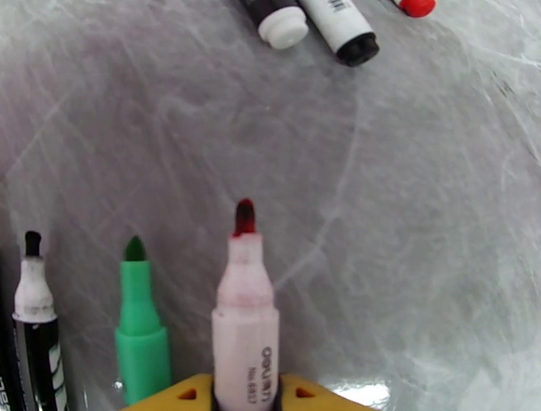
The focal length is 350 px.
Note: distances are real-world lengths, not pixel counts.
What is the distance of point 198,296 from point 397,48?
10.9 centimetres

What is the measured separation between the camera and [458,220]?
0.357 ft

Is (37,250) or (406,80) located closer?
(37,250)

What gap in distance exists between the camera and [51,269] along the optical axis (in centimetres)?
9.1

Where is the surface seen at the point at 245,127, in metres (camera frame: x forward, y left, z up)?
(0.101, 0.007, 0.023)

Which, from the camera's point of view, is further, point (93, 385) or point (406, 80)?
point (406, 80)

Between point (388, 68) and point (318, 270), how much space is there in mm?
73

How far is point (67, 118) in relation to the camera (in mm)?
94

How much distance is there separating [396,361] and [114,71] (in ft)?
0.44

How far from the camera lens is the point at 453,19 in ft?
0.38

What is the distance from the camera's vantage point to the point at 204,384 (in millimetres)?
80

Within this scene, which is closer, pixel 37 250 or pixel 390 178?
pixel 37 250

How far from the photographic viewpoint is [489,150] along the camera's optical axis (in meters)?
0.11

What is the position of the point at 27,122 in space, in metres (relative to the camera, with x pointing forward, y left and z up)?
(0.092, 0.082, 0.029)

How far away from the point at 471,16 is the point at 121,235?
0.17 m

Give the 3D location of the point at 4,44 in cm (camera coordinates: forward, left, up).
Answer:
(9.2, 10.4, 6.6)

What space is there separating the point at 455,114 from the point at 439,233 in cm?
4.5

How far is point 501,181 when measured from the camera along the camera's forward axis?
113 millimetres

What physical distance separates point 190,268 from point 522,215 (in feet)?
0.43

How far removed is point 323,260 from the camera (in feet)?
0.33

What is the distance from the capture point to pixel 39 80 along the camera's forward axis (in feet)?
0.31
